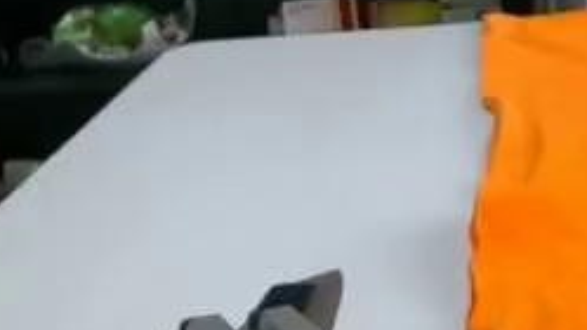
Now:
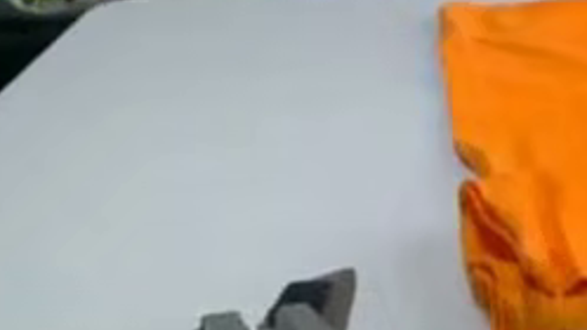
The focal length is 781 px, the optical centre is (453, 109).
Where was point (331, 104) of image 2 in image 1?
[377, 139]
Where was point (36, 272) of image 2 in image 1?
[116, 270]
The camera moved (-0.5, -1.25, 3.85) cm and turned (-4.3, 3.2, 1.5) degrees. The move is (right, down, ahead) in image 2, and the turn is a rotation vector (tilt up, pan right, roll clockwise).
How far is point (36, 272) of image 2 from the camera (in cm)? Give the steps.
Match in image 1: (116, 270)
Lens distortion: small
With the camera's turn undone = (116, 270) rotated by (4.3, -3.2, -1.5) degrees = (71, 222)
Parallax in y = 222 - 272 = -50 px
Pixels from centre = 222 - 109 = 113 px
Depth = (focal length * move down - pixels from centre * move ahead) / parallax = (781 * (-1.25) - 113 * 3.85) / (-50) = (-976.25 - 435.05) / (-50) = -1411.3 / (-50) = 28.2 cm
